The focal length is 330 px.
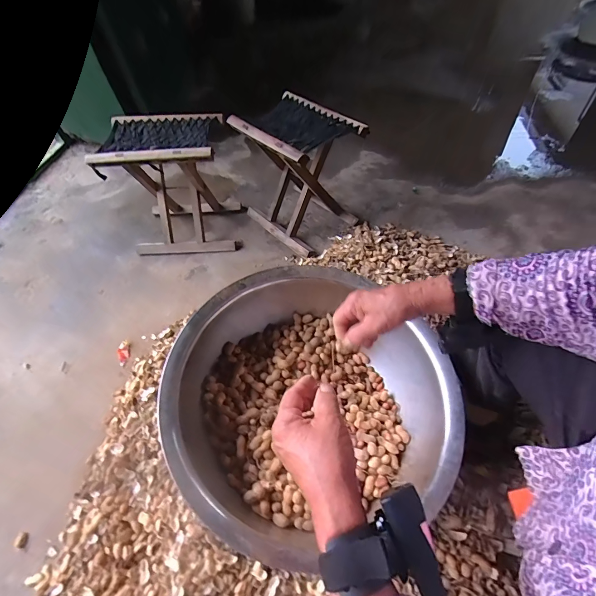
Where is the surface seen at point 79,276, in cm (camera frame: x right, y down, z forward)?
(-66.2, -6.4, 101.3)

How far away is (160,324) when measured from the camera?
908 mm

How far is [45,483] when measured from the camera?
701 mm

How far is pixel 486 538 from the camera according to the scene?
57.0cm

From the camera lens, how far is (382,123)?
4.881 feet

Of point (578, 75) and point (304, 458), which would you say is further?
point (578, 75)

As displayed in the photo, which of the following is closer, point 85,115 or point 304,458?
point 304,458

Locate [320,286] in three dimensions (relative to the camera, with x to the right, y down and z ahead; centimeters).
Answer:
(4.5, -2.2, 66.8)

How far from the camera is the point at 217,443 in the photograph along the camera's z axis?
564mm

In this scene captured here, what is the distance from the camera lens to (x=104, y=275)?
101.5 centimetres

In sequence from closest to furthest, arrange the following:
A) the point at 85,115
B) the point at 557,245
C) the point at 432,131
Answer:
the point at 557,245
the point at 85,115
the point at 432,131

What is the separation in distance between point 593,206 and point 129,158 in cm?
129.2

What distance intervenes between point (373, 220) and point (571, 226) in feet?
1.823

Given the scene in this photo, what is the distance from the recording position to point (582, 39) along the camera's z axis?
1.020 m

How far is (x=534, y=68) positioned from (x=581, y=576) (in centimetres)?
207.3

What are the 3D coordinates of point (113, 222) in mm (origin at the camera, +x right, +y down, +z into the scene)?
(-641, -262, 1164)

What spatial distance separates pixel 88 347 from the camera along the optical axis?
873 millimetres

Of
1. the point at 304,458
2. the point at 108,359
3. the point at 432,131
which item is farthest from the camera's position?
the point at 432,131

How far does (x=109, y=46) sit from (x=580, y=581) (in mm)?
1619

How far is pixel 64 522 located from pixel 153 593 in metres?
0.242

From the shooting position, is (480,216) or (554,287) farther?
(480,216)

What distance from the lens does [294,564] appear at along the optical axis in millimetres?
399

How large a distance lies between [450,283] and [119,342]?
823mm
